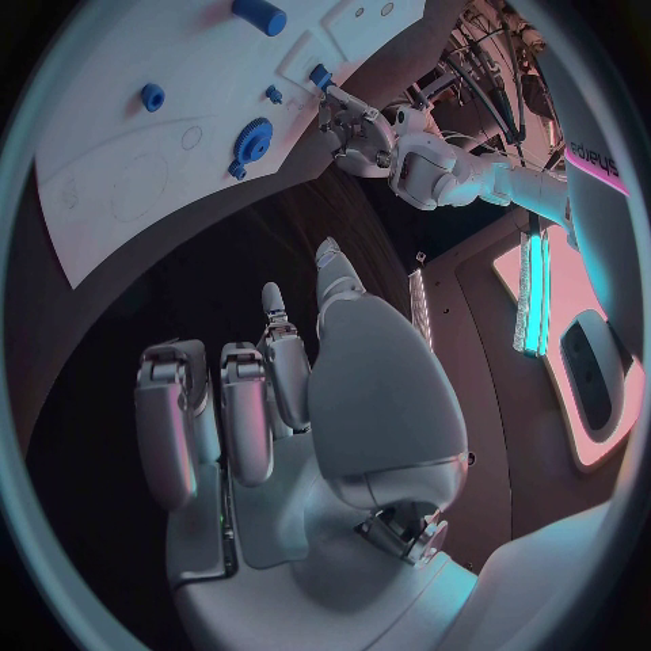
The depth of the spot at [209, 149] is 0.15 m.
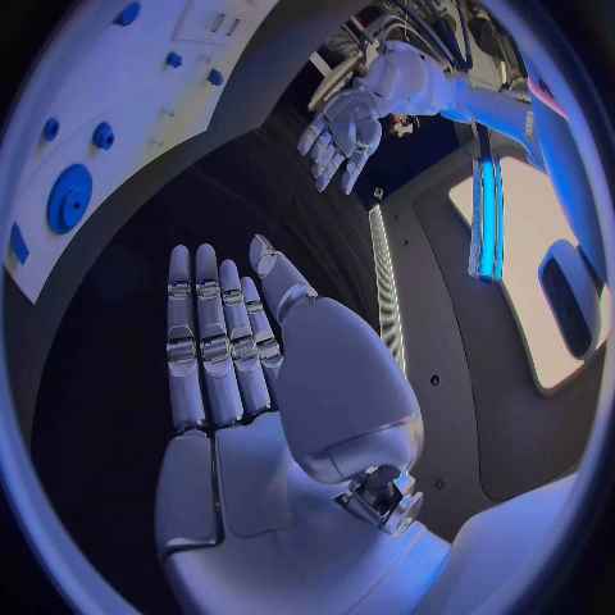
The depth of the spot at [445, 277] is 1.31 m.
